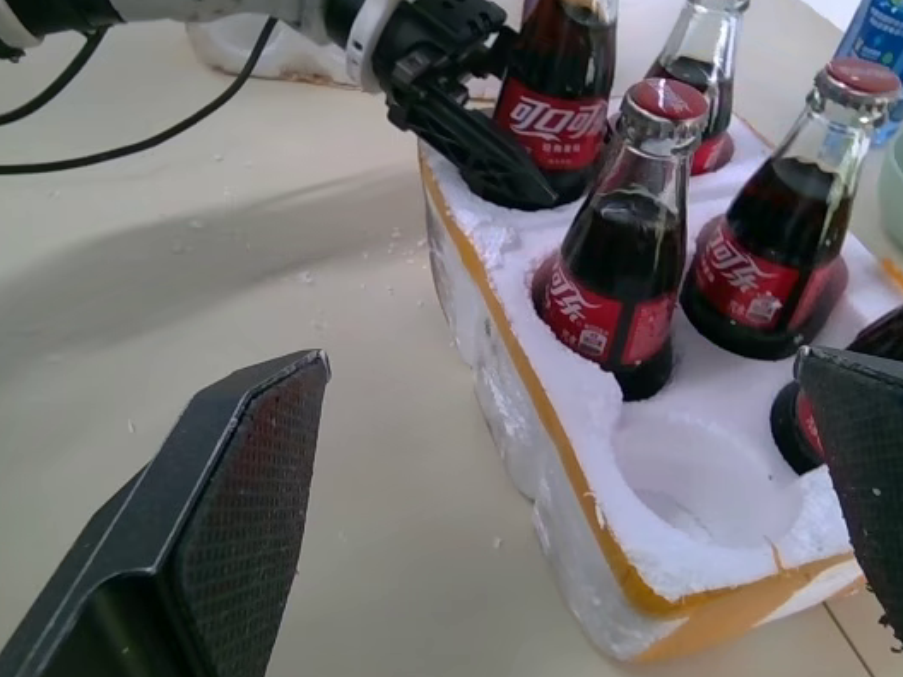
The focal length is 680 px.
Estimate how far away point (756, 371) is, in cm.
29.1
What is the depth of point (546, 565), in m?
0.303
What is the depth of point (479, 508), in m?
0.321
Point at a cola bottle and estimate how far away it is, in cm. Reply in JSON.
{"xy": [765, 284], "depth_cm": 27.1}
